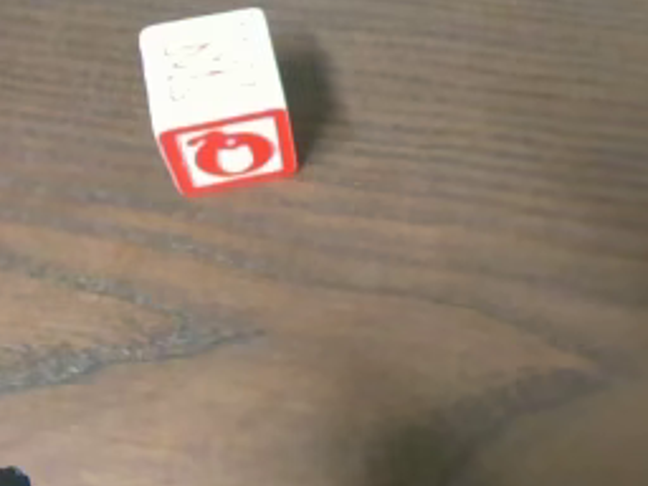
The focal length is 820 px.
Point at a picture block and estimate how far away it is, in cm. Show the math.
Pixel: (221, 99)
Edges: (201, 15), (232, 185)
Apparent span = sqrt((232 - 201)^2 + (185 - 15)^2) = 173 px
Actual span: about 4.1 cm
Depth = focal length * actual span / apparent span = 820 * 4.1 / 173 = 19.4 cm
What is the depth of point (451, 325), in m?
0.193
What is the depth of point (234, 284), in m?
0.195
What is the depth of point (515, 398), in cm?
18.5
